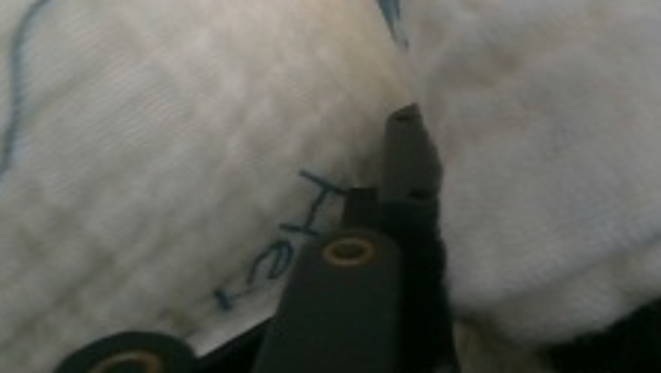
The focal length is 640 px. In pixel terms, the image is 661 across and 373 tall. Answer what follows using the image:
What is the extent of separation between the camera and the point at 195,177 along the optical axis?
0.359 ft

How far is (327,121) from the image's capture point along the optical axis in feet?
0.354

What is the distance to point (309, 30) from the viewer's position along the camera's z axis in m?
0.105

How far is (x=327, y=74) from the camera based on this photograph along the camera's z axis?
10.6 cm

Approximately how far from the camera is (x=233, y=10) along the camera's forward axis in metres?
0.106

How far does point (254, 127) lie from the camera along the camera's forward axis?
109 mm
